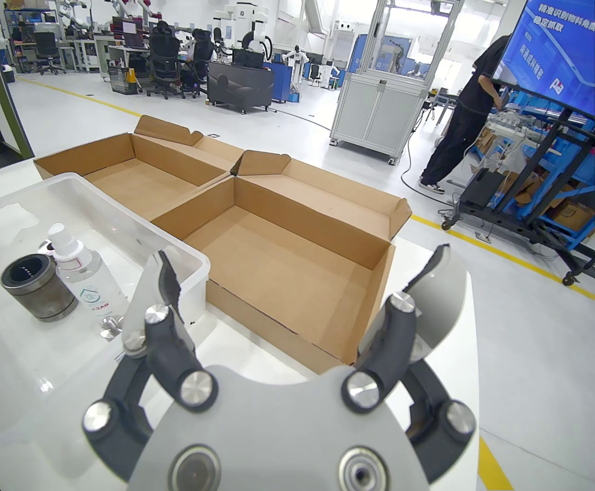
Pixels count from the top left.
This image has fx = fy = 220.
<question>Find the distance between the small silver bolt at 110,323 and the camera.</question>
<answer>Its depth is about 24.5 cm.</answer>
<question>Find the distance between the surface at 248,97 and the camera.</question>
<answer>Its depth is about 321.6 cm.</answer>
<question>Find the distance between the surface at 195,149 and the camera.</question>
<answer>Its depth is about 65.9 cm.</answer>
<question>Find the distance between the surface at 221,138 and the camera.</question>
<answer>Its depth is about 243.3 cm.</answer>
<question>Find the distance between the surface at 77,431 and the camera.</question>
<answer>Its depth is about 16.4 cm.</answer>
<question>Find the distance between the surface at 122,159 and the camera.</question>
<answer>Its depth is about 54.7 cm.</answer>
